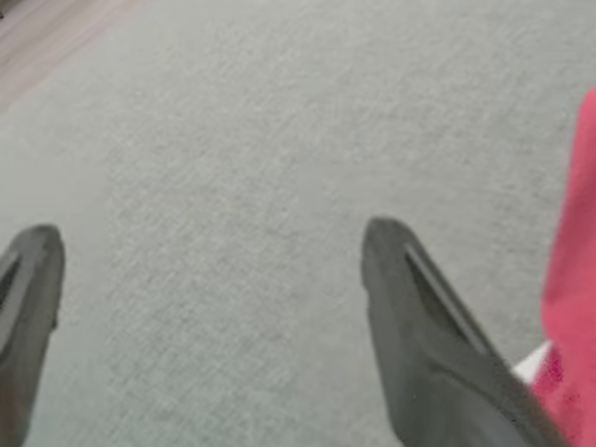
The camera sees the point at x=184, y=79 at a depth of 37.2 centimeters.
Seen from the camera, the point at x=170, y=337 lies at a depth of 23.4 centimeters.
The point at x=377, y=72 has a depth from the camera of 30.3 centimeters.
The range from the camera to the point at x=110, y=100 is 38.9 centimeters.
The nearer to the camera, of the point at x=190, y=45 and the point at x=506, y=104, is the point at x=506, y=104.
Relative to the camera, the point at x=345, y=83 sits at a depth of 30.4 centimeters.
